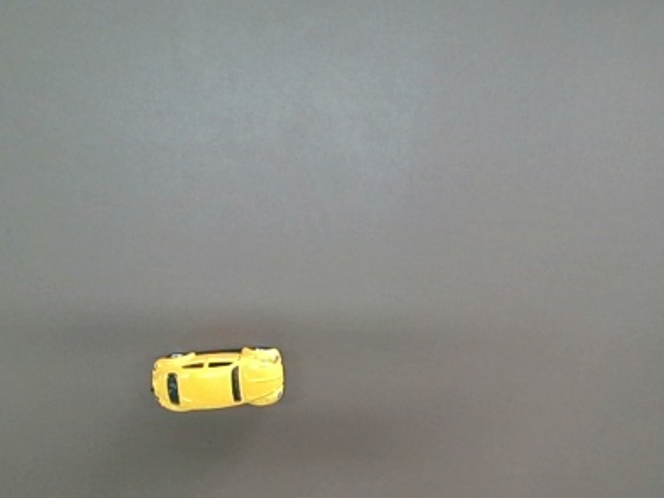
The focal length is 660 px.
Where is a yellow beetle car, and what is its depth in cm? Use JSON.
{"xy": [207, 380], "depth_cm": 51.8}
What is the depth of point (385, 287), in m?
0.560
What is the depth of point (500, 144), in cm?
55.1
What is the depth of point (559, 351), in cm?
58.5
